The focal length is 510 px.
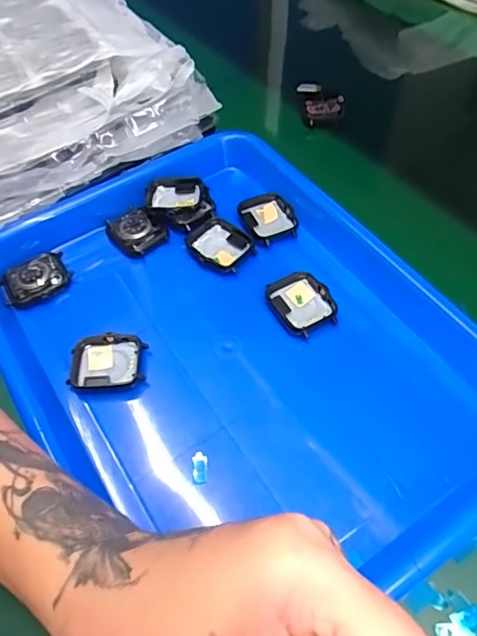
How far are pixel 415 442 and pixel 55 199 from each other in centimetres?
30.3

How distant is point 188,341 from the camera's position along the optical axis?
337 millimetres

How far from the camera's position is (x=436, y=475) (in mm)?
282

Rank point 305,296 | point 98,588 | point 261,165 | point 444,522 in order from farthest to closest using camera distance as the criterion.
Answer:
1. point 261,165
2. point 305,296
3. point 444,522
4. point 98,588

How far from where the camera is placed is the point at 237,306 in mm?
349

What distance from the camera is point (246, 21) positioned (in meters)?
0.820

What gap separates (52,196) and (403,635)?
35.5cm

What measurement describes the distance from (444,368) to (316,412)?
0.081m

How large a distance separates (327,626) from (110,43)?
1.264 feet

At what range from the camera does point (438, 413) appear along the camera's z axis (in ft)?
0.973

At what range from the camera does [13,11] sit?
15.95 inches

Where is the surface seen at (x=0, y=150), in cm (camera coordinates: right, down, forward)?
(-16.1, -11.4, 34.4)

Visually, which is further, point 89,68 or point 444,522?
point 89,68

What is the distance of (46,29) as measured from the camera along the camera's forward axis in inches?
14.87

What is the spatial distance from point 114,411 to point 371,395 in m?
0.160

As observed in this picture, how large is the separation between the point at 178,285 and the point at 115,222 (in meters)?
0.080

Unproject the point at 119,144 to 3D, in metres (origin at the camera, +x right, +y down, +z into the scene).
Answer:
(-0.088, -0.129, 0.378)

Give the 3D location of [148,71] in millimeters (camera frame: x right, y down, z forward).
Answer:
(-64, -177, 364)

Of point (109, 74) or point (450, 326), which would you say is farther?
point (109, 74)

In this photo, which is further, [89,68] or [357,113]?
[357,113]

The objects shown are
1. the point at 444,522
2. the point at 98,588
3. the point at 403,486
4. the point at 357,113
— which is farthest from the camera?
the point at 357,113

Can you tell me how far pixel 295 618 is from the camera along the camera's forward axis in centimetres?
12.7

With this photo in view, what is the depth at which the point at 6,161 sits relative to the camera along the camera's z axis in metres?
0.347
